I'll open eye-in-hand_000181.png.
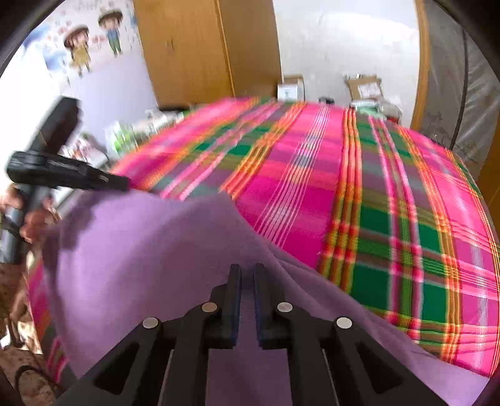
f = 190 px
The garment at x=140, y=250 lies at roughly 15.5 centimeters from the camera.
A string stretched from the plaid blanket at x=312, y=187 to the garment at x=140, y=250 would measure 19.0 centimeters.
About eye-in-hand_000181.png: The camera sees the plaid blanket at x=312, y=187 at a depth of 20.7 centimeters.
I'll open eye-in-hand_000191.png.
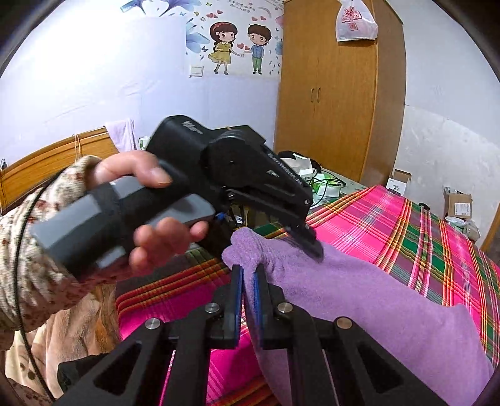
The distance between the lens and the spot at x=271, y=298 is 8.8 centimeters.
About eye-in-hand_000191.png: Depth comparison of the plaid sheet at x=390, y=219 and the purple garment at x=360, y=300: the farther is the plaid sheet.
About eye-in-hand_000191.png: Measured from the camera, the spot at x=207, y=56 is 91.5 centimeters away.
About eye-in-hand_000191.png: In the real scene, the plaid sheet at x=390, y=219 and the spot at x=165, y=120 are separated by 45.0 centimeters, point to point.
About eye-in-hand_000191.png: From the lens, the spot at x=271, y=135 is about 145.6 centimeters away.
